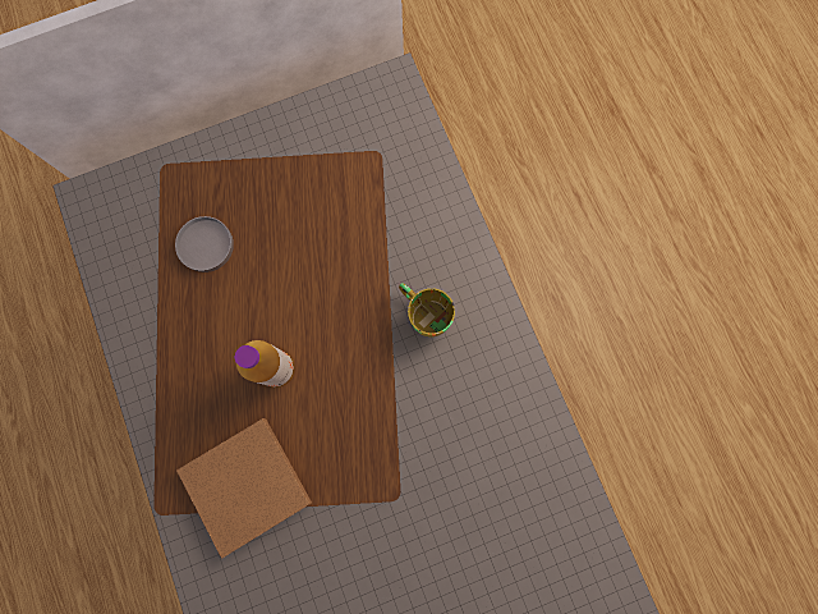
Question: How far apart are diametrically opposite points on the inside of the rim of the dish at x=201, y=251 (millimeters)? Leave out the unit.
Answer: 90

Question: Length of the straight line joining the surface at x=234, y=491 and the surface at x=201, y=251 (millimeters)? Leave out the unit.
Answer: 396

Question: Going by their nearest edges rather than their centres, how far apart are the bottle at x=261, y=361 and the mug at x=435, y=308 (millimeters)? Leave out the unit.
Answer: 198

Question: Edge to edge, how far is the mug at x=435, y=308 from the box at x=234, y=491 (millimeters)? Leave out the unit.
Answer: 275

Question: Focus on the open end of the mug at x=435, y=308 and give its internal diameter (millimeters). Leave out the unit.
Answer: 68

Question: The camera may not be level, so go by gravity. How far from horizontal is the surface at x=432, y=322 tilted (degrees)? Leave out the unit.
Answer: 0

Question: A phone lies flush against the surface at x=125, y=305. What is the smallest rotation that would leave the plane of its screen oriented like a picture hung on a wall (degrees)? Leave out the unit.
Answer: 90

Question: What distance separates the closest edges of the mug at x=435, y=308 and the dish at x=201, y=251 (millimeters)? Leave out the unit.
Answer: 290

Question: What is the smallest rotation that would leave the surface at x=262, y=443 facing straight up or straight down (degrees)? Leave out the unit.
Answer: 0

